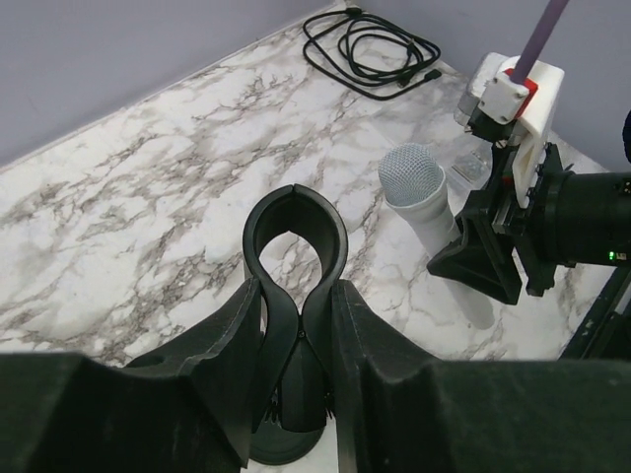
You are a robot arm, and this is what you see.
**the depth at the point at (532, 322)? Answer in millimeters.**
I'd say 505mm.

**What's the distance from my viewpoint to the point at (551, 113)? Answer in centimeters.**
Estimated at 20.2cm.

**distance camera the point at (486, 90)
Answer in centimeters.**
Looks like 19.4cm.

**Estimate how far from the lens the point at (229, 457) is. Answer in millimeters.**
81mm.

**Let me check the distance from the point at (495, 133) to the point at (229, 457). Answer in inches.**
roughly 7.8in

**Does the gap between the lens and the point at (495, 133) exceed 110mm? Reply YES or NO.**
YES

